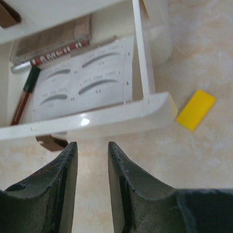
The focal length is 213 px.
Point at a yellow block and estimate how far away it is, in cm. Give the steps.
Position in the image: (195, 109)
Endpoints: (183, 127), (207, 93)
Size in pixels = √((207 - 183)² + (127 - 93)²) = 42 px
Physical size ≈ 5.2 cm
Distance = focal length · physical size / size in pixels = 213 · 5.2 / 42 = 26.4 cm
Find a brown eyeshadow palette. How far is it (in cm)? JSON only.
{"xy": [52, 40], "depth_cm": 28.9}
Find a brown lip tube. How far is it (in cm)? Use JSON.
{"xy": [22, 98], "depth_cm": 30.6}
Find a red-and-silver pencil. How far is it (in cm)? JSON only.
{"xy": [52, 56], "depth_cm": 29.6}
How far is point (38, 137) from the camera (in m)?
0.227
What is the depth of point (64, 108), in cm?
24.8
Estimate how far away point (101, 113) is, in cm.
18.7
